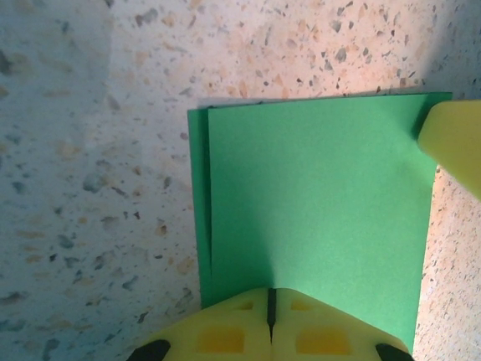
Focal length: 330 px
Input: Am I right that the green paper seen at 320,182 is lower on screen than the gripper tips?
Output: no
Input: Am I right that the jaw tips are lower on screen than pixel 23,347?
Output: no
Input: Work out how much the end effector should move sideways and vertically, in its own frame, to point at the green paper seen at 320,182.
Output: 0.013 meters to the right, 0.033 meters up
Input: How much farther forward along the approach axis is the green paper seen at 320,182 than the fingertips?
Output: 0.014 meters
